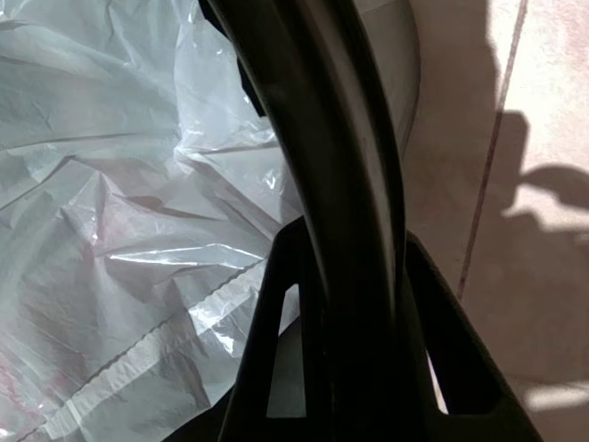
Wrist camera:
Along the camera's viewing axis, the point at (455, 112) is 13.3 inches out.
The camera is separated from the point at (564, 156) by 12.9 inches.
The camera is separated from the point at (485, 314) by 14.6 inches.
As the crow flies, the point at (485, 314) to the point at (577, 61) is 6.2 inches.
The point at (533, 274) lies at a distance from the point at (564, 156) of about 2.9 inches.
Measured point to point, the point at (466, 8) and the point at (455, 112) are 2.2 inches apart.
